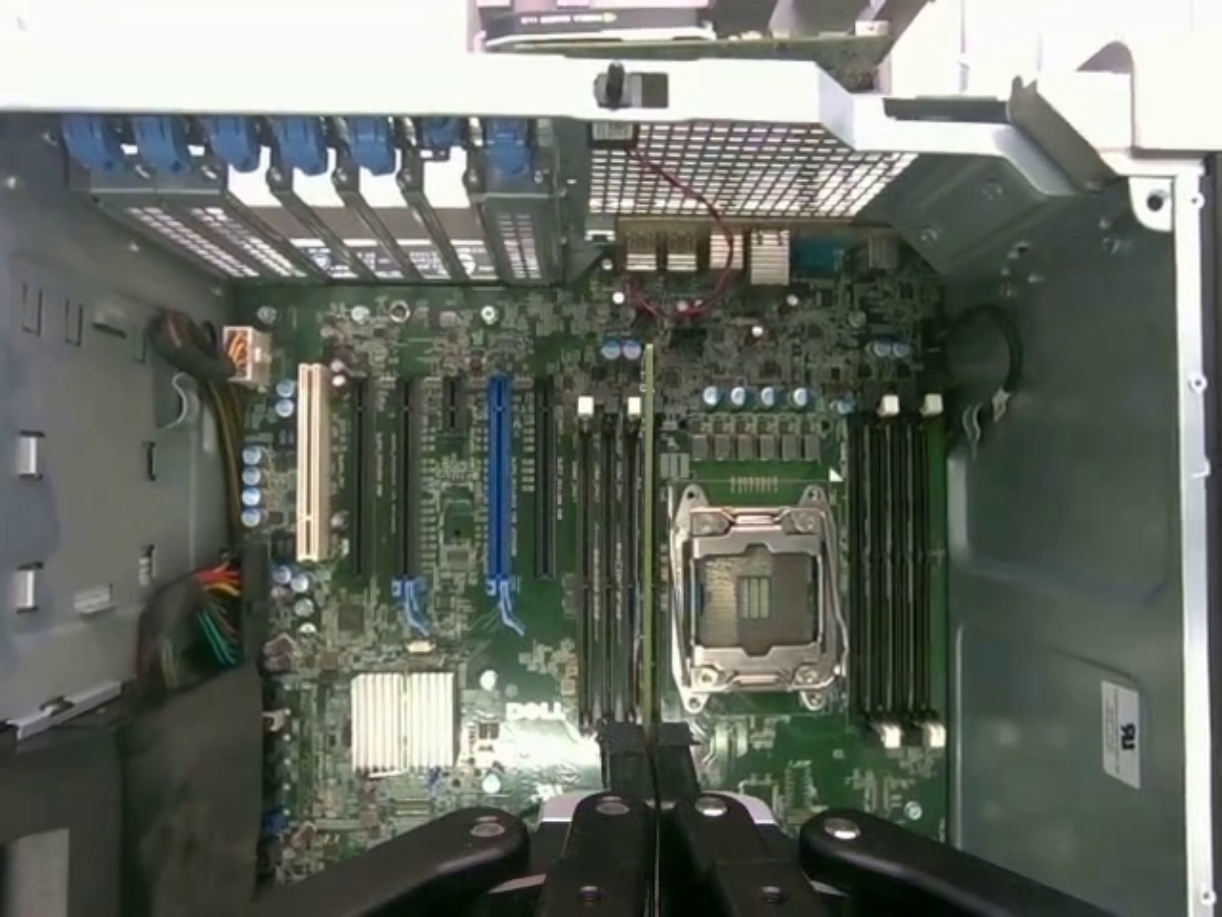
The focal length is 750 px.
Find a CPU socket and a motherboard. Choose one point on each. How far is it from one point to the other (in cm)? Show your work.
CPU socket: pixel (757, 619), depth ≈ 34.1 cm
Motherboard: pixel (548, 514), depth ≈ 33.8 cm
Difference in the image plane ≈ 10.6 cm
Depth difference = 34.1 - 33.8 = 0.3 cm
Total distance = sqrt(difference in the image plane^2 + depth difference^2) = sqrt(10.6^2 + 0.3^2) = 10.6 cm
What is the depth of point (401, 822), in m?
0.334
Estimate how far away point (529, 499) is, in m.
0.340
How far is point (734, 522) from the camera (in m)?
0.342
